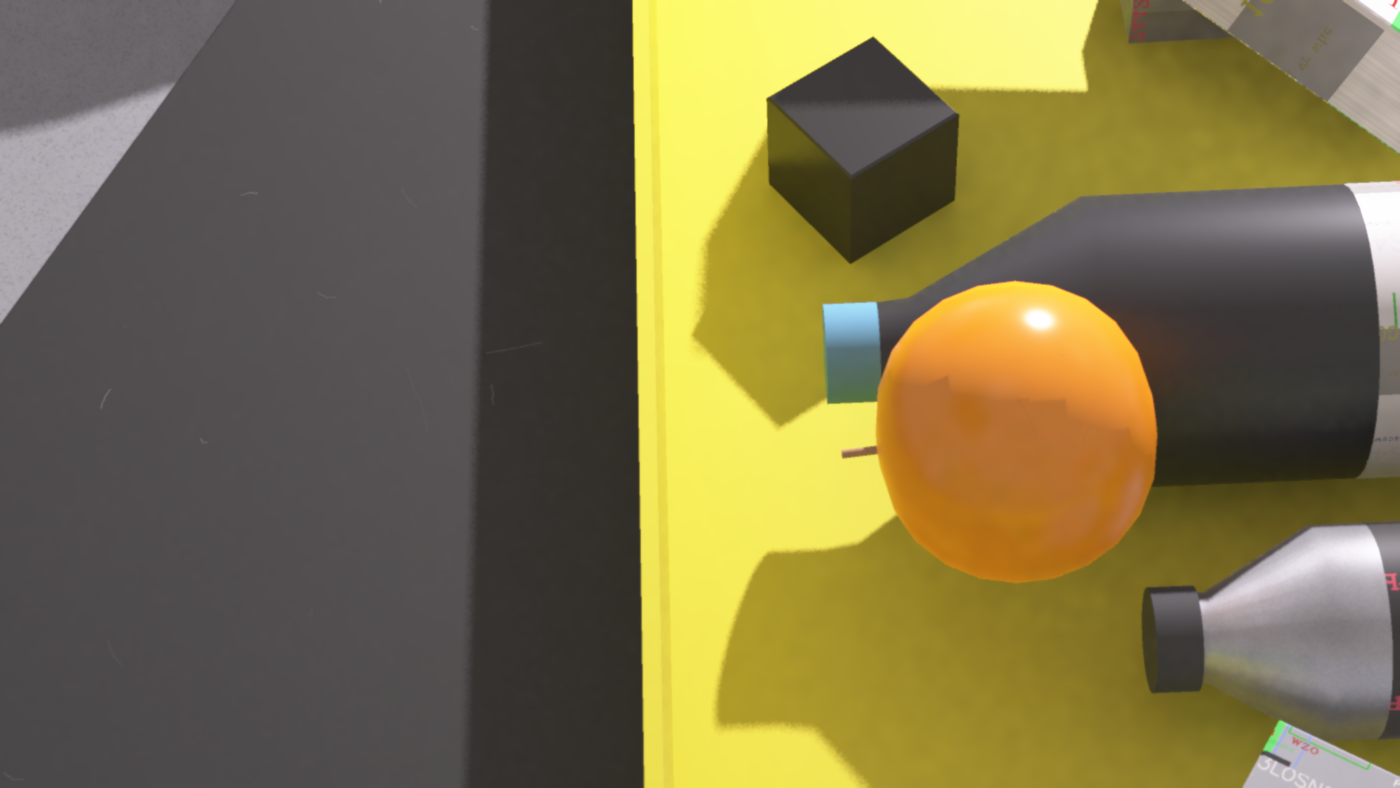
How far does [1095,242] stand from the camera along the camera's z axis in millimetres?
801

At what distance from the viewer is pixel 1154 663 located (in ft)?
2.56

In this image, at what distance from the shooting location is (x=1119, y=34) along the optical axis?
3.177 feet

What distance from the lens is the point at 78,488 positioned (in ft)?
2.87

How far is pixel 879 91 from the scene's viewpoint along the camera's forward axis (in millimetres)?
898

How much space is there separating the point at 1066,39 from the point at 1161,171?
67 millimetres

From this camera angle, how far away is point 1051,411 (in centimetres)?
72.4

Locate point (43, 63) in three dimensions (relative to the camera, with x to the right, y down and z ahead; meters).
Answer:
(-0.430, -0.217, 1.825)

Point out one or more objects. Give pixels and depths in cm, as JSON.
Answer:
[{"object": "bottle", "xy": [1292, 633], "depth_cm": 76.3}]

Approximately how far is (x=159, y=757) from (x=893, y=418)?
24.4 centimetres

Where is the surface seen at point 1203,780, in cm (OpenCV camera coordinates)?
(14.4, 11.0, 79.5)

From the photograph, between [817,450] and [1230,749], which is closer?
[1230,749]

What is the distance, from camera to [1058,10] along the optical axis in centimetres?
97.6

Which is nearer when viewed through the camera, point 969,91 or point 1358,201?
point 1358,201

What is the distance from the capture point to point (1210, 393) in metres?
0.79

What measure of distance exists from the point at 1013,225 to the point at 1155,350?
0.14m

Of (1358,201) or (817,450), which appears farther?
(817,450)
